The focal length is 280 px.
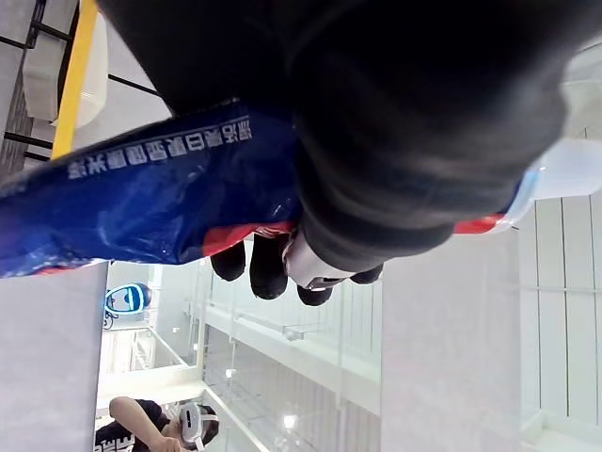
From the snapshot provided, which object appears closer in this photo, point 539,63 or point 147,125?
point 539,63

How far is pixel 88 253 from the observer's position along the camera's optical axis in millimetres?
70

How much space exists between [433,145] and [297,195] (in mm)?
36

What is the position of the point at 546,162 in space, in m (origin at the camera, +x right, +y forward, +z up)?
(0.075, 0.088, 0.023)

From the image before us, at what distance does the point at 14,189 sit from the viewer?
0.216ft

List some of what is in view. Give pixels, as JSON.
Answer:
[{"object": "yellow shelf rail", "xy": [67, 95]}]

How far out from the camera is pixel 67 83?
0.23m

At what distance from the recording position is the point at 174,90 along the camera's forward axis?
66mm

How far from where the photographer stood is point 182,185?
7.1 centimetres

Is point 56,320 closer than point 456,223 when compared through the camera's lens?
No

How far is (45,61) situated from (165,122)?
11.03 inches

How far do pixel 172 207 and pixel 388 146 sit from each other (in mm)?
53

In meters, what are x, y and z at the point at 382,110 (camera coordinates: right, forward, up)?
(0.013, 0.048, 0.021)

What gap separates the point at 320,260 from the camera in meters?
0.09

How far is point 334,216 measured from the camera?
0.225 feet

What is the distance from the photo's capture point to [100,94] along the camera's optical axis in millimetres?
301

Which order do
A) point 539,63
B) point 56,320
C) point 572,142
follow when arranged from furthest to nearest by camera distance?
point 56,320
point 572,142
point 539,63
